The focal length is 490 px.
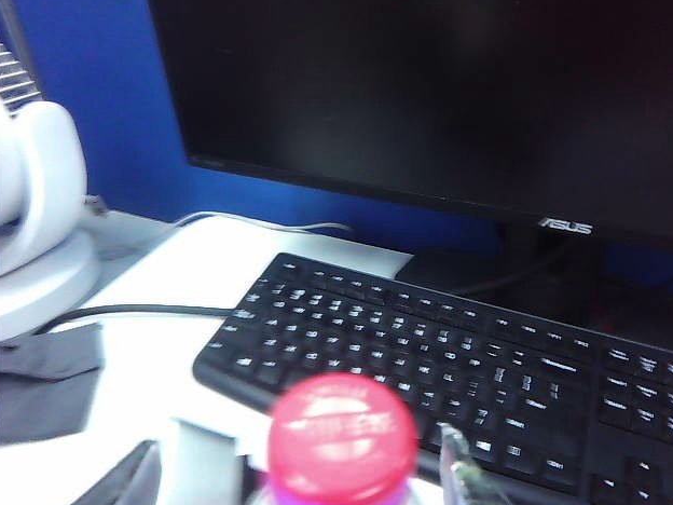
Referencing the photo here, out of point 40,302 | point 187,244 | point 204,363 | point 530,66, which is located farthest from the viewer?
point 187,244

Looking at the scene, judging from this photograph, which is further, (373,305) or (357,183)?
(373,305)

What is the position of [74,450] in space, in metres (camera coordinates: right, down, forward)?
(-0.187, 0.141, 0.355)

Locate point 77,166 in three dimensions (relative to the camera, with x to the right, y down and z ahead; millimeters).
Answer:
(-254, -84, 489)

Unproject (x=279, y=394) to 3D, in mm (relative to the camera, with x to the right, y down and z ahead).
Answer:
(-42, 106, 368)

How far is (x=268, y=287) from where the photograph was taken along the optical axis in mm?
450

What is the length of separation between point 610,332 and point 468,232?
16.0cm

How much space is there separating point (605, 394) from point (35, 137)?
507mm

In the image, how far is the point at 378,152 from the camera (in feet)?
1.136

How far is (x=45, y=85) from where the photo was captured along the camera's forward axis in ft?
2.167

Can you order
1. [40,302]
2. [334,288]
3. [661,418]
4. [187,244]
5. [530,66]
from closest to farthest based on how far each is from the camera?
[530,66]
[661,418]
[334,288]
[40,302]
[187,244]

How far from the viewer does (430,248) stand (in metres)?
0.527

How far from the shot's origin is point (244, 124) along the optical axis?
38.1cm

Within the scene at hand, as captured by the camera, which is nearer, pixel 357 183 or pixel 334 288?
pixel 357 183

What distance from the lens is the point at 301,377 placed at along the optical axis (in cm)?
37.4

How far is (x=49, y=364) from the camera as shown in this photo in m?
0.404

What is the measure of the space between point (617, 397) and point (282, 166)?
295mm

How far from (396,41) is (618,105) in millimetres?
131

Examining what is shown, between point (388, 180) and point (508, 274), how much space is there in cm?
13.5

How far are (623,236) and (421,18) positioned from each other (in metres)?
0.184

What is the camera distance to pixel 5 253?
1.624ft

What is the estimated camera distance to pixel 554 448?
31.5 cm

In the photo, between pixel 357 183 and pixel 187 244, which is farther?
pixel 187 244
